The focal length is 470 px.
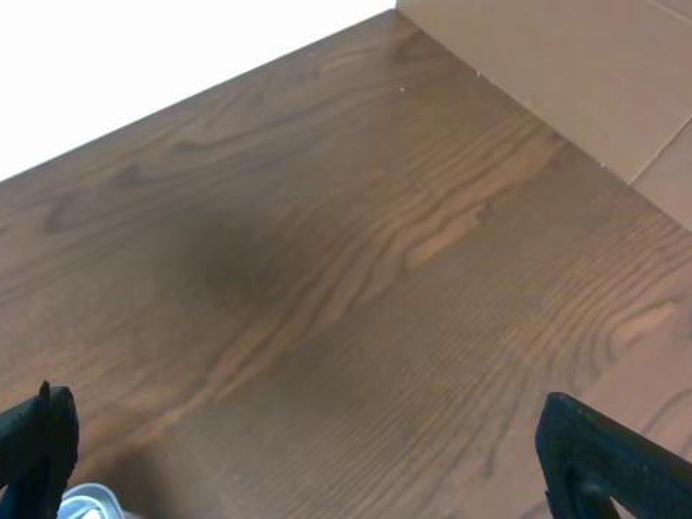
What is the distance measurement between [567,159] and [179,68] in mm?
480

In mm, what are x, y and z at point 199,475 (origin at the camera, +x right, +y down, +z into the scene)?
(-118, 173, 366)

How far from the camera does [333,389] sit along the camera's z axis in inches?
16.19

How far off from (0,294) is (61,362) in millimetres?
102

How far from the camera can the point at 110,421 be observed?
37.9 centimetres

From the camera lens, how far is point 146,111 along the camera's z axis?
0.561m

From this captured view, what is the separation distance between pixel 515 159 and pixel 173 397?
0.461 metres

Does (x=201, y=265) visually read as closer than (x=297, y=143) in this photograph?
Yes

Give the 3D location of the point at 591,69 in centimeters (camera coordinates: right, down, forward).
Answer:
(26.8, -20.8, 53.3)

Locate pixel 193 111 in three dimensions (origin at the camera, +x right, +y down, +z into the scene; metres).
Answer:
(-0.192, -0.186, 0.572)

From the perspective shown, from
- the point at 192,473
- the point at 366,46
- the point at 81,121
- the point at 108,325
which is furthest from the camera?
the point at 366,46

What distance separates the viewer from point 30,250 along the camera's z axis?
451 mm

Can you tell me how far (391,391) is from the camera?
1.367 ft

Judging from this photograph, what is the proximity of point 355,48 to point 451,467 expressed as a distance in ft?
1.795

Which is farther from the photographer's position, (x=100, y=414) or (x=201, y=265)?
(x=201, y=265)

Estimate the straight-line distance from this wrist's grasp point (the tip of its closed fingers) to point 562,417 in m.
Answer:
0.049

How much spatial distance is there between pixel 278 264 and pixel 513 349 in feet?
0.779

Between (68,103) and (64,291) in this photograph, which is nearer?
(64,291)

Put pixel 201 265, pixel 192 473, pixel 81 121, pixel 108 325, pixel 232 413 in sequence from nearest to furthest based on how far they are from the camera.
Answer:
pixel 192 473 → pixel 232 413 → pixel 108 325 → pixel 201 265 → pixel 81 121

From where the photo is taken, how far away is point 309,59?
641mm

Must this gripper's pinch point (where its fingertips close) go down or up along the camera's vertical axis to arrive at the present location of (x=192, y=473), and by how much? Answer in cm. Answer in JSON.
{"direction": "down", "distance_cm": 13.8}

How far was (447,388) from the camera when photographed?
0.423 meters

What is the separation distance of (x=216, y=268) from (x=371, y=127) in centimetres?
26.5

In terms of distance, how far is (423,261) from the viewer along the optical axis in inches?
19.24

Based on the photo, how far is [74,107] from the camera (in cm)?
49.2

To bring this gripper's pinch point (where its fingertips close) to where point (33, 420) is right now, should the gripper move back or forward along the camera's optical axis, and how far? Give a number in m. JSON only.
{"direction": "back", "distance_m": 0.018}

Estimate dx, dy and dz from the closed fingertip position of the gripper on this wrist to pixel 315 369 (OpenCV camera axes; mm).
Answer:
(-20, 64, 325)
